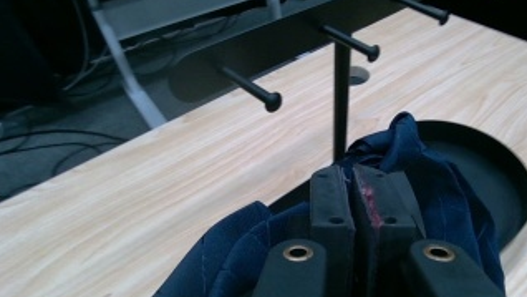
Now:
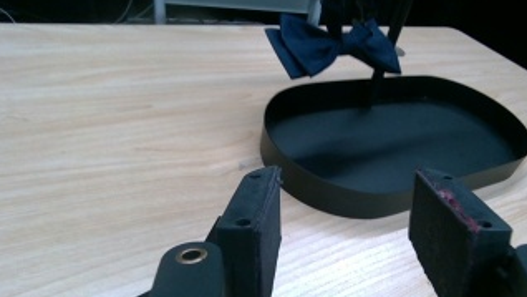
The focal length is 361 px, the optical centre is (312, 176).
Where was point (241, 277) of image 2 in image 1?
on the gripper
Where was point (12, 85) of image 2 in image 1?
out of view
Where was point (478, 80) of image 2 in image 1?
[458, 81]
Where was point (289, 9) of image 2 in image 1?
out of view
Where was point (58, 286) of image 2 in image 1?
out of view
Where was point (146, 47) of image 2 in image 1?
[89, 200]
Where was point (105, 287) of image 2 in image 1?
out of view
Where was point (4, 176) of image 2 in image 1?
out of view
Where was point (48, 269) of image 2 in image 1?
out of view
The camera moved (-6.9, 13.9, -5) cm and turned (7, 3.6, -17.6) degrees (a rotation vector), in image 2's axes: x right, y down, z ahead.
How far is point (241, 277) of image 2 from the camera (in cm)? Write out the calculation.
Same point in image 1: it moves with the camera, so can't triangulate
Depth: about 7.5 cm
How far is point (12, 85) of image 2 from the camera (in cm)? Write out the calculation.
Same point in image 1: out of view, so can't triangulate
Depth: about 30.3 cm
